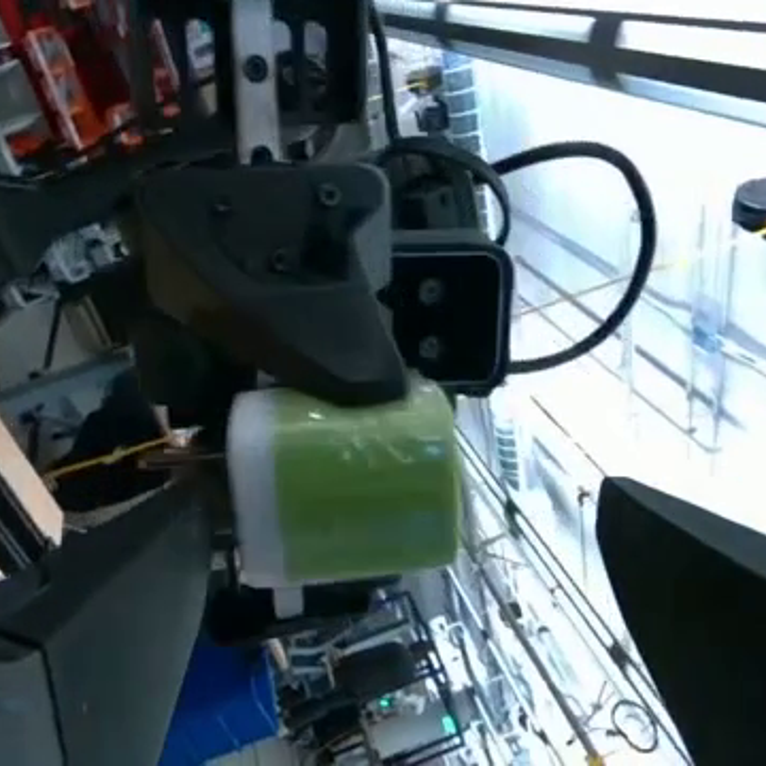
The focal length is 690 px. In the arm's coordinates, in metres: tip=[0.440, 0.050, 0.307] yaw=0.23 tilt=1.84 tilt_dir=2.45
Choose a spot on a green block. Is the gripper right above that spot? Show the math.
Green block: pixel (345, 473)
Going straight down, the gripper lands at: (269, 564)
Gap right in the image ≈ -0.006 m (as if seen from straight overhead; perspective puts the point's pixel right of the landing spot)
Gap up in the image ≈ -0.013 m (as if seen from straight overhead; perspective puts the point's pixel above the landing spot)
Image right, in the arm's axes = (cos(yaw), sin(yaw)) = (cos(0.23), sin(0.23)) = (0.974, 0.228)
Image up, in the arm's axes = (-sin(yaw), cos(yaw)) = (-0.228, 0.974)
Move = gap right × image right + gap up × image up = -0.006 × (0.974, 0.228) + (-0.013) × (-0.228, 0.974) = (-0.003, -0.014) m
Goal = tip + move = (0.440, 0.050) + (-0.003, -0.014) = (0.437, 0.036) m
Length of the move = √((-0.003)² + (-0.014)²) = 0.014 m
Lined up (within 0.02 m)? 0.014 < 0.02, so yes
